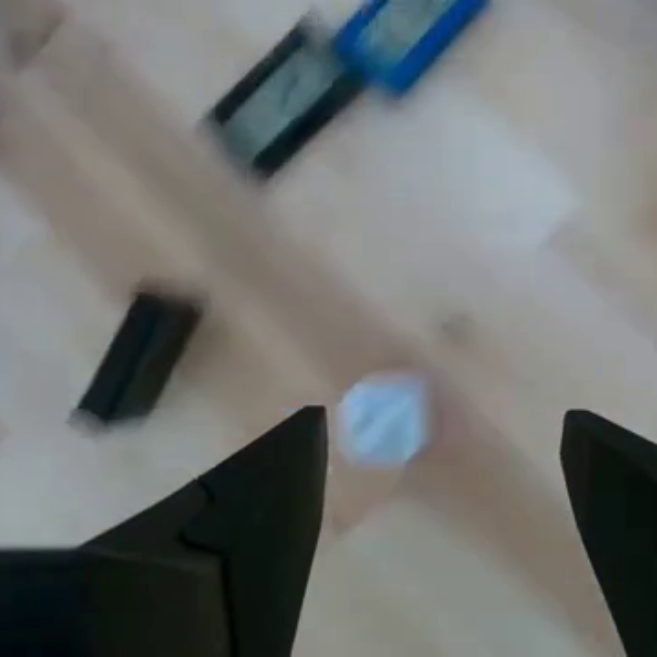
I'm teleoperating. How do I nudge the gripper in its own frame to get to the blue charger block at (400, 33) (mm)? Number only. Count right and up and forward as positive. -8, 85, 169
